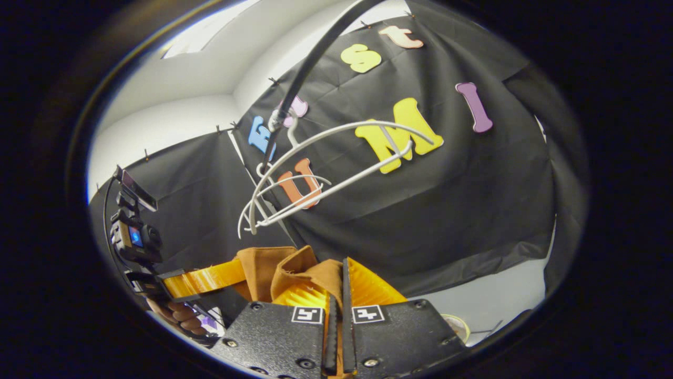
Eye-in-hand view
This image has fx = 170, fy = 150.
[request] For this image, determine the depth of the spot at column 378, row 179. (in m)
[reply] about 0.847 m
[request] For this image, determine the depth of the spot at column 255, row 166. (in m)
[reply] about 1.119 m
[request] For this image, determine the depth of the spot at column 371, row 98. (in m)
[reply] about 0.723 m
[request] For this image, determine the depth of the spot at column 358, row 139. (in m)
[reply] about 0.812 m
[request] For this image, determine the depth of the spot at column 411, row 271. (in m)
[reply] about 1.017 m
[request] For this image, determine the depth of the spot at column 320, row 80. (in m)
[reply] about 0.794 m
